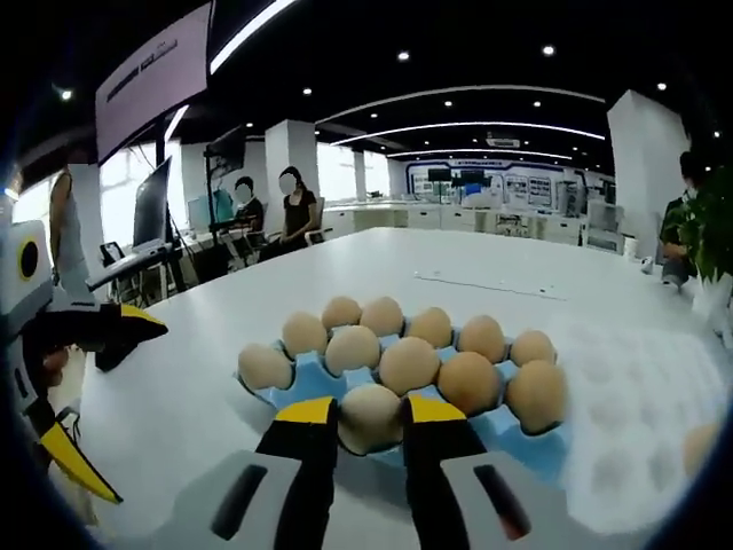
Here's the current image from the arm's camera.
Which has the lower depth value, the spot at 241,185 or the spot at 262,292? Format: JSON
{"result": "spot at 262,292"}

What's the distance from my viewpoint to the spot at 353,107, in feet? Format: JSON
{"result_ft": 11.9}

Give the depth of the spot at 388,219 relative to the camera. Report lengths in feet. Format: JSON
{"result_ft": 11.4}

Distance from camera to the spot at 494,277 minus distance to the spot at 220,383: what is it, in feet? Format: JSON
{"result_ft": 0.8}

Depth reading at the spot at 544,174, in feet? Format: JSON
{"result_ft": 16.1}

